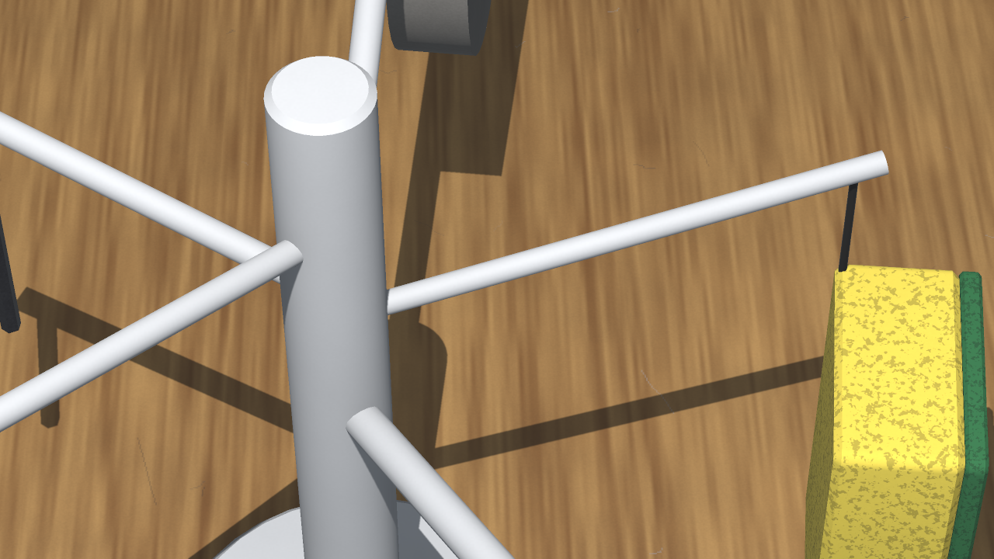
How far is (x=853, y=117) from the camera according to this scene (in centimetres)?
103.5

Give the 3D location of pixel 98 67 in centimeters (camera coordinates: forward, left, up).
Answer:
(105.4, 14.7, 7.8)

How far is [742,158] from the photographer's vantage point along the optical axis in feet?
3.35

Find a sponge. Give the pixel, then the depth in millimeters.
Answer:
(899, 418), 754 millimeters

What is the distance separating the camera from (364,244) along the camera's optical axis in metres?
0.72

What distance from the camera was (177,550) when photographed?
0.91 m

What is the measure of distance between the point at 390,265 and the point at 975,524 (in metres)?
0.29

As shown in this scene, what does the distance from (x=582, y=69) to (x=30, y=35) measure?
20.5 centimetres

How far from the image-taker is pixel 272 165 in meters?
0.71

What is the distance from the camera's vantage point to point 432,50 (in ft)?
2.85

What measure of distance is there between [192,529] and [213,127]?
18.1 centimetres

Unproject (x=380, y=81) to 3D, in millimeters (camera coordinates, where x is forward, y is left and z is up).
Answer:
(1048, 42, 72)

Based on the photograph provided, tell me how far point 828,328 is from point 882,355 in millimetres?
40

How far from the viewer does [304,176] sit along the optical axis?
69.8cm

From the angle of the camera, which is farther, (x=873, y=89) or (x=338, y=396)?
(x=873, y=89)

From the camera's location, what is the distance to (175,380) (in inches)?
37.55

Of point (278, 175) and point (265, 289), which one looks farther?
point (265, 289)

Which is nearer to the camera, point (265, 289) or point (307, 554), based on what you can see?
point (307, 554)
